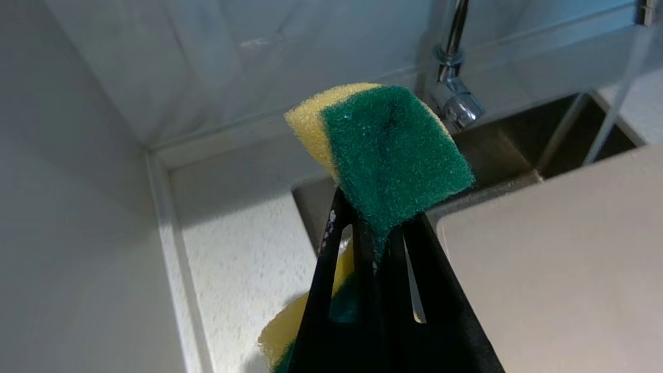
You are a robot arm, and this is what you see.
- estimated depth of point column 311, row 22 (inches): 22.3
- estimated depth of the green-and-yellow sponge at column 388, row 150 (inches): 3.7
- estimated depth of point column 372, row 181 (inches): 3.7
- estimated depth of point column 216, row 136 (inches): 25.2
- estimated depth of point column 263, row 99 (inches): 24.7
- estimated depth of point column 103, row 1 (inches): 18.4
